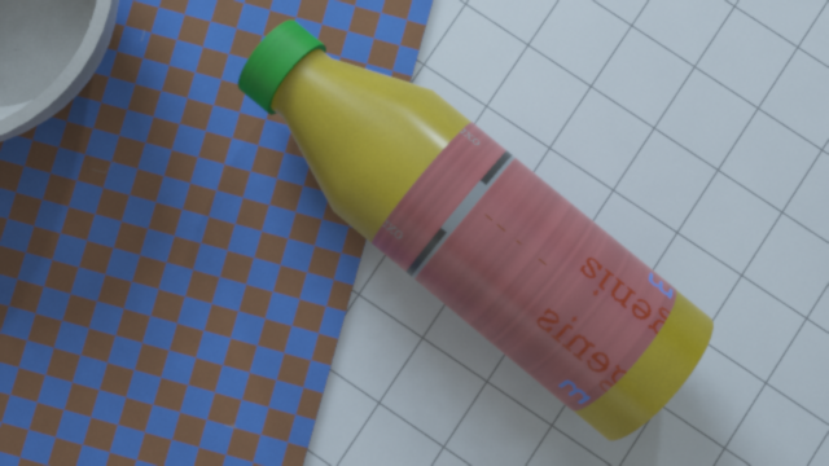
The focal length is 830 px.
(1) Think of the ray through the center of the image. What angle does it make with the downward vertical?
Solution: Around 5 deg.
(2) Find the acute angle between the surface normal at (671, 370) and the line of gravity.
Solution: Around 2 deg.
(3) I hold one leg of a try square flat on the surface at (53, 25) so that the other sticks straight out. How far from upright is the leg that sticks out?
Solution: Around 0 deg.
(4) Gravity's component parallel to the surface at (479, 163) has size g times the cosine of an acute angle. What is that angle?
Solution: Around 59 deg.
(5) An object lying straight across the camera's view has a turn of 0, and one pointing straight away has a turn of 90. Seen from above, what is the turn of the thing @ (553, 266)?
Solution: Around 40 deg.
